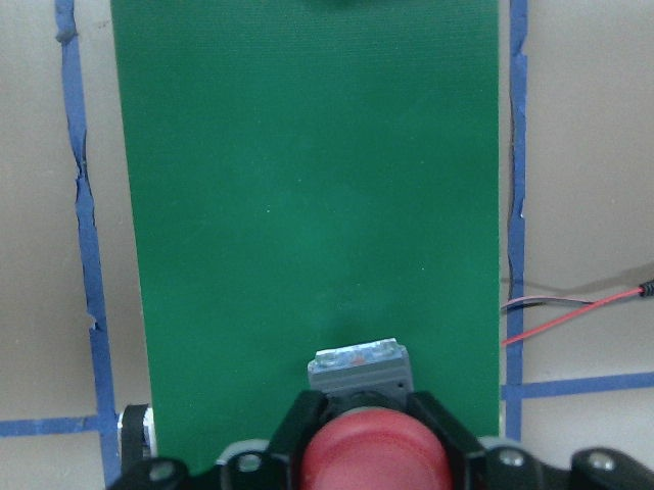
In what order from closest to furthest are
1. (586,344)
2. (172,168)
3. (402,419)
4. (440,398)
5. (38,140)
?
1. (402,419)
2. (172,168)
3. (440,398)
4. (38,140)
5. (586,344)

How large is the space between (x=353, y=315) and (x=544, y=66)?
17.9 cm

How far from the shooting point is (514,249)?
0.899 feet

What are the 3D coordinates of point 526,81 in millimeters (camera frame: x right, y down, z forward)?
(109, -91, 262)

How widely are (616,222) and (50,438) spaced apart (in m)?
0.35

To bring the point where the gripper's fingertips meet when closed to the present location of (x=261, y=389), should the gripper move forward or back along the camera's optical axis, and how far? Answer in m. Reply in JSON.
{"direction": "forward", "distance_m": 0.041}

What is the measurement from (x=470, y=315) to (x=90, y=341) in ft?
0.67

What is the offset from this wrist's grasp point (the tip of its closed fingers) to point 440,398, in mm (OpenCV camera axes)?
(37, 9, 46)

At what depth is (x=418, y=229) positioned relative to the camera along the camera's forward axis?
0.20 m

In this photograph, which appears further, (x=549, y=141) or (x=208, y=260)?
(x=549, y=141)

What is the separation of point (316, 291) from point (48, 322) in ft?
0.55

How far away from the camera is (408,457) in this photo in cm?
11.2

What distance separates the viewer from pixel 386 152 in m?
0.19

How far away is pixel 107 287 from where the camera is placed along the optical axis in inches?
10.35

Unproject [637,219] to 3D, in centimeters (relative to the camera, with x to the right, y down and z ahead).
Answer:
(17.9, -1.5, 27.6)

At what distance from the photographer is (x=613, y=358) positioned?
0.29 meters

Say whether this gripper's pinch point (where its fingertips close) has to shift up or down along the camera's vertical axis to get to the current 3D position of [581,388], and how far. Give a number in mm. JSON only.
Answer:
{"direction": "down", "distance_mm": 29}

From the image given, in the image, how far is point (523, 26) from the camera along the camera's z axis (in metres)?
0.26

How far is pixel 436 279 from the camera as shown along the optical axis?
0.20m

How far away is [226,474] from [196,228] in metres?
0.11

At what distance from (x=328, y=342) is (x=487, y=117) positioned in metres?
0.11

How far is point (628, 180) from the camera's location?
0.893ft

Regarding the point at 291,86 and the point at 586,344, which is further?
the point at 586,344

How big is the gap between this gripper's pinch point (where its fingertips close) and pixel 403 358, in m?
0.02

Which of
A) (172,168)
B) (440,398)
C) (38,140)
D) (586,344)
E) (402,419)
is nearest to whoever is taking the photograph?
(402,419)

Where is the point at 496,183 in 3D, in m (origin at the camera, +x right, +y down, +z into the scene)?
(0.068, -0.025, 0.194)

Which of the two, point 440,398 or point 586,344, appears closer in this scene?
point 440,398
